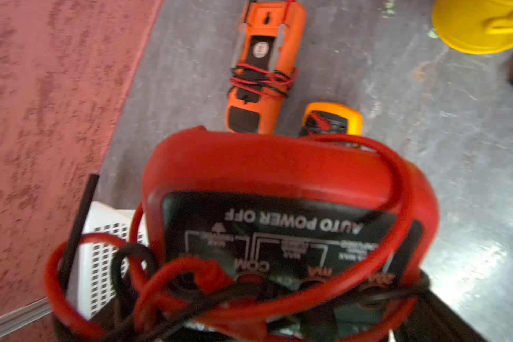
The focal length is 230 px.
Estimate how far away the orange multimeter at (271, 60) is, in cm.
31.5
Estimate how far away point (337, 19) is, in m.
0.30
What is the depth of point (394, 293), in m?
0.07
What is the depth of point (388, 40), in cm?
27.1
